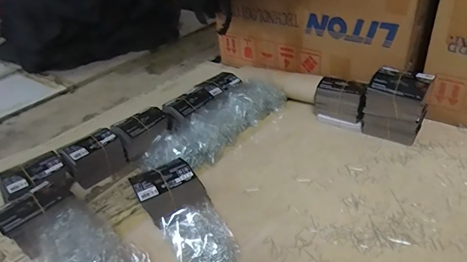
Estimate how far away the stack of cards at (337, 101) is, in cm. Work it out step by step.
Edge pixels: (314, 97), (364, 107)
True size ~ 11.3 cm
Size in the image = sqrt((364 - 314)**2 + (107 - 97)**2) = 51 px
Focal length ~ 350 px
Depth = focal length * true size / size in the image = 350 * 11.3 / 51 = 77.5 cm
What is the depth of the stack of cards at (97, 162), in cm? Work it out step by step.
Edge pixels: (67, 167), (120, 139)
True size ~ 11.7 cm
Size in the image = sqrt((120 - 67)**2 + (167 - 139)**2) = 60 px
Depth = focal length * true size / size in the image = 350 * 11.7 / 60 = 68.2 cm
